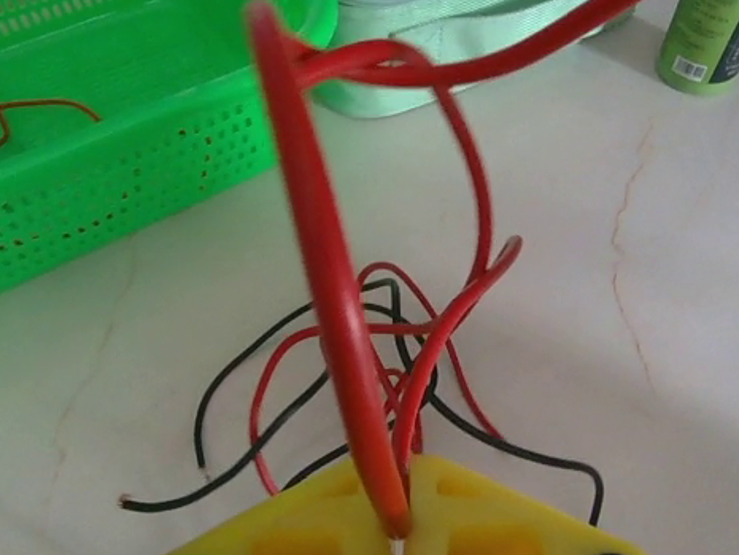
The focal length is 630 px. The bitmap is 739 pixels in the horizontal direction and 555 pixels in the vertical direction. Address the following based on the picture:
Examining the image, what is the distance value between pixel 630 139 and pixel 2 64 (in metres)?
0.41

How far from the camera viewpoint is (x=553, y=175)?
35.4 cm

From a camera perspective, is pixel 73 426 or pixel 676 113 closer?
pixel 73 426

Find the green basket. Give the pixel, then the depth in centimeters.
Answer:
(121, 183), 29.4 centimeters

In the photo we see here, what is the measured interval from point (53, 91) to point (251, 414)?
0.27 m

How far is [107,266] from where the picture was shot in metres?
0.34

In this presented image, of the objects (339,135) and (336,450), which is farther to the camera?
(339,135)

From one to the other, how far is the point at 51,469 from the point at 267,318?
114 millimetres

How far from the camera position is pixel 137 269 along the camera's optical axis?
33.3 cm

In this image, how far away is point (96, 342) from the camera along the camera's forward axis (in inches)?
12.20

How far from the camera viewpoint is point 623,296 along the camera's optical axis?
309 millimetres

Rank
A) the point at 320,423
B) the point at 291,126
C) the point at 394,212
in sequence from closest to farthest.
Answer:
the point at 291,126 → the point at 320,423 → the point at 394,212

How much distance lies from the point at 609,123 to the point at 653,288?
0.12m

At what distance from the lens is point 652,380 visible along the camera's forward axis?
0.28m

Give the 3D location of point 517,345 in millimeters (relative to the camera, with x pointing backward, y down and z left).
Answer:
(-297, 33, -71)

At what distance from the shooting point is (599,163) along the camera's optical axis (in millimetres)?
357

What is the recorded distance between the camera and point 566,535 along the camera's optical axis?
6.8cm

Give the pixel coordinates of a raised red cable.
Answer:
[312,197]

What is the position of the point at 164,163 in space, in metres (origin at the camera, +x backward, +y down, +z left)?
(-0.298, -0.054, 0.097)
